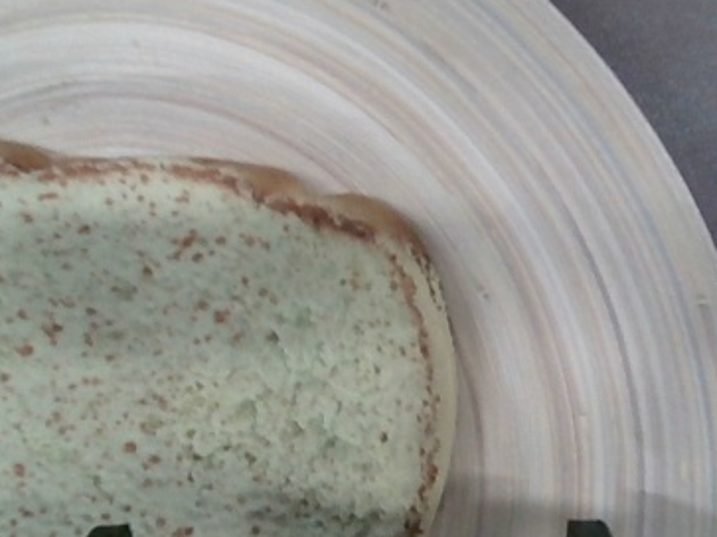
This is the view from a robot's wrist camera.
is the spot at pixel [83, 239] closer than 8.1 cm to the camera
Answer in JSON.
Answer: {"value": false}
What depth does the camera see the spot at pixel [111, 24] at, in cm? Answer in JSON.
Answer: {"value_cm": 17.7}
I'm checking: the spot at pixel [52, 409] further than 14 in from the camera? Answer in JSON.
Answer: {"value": false}
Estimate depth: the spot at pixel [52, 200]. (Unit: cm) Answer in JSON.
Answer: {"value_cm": 17.6}
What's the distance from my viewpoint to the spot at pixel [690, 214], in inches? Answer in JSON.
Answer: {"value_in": 5.6}
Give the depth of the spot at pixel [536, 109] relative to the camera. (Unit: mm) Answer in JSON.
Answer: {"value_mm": 152}
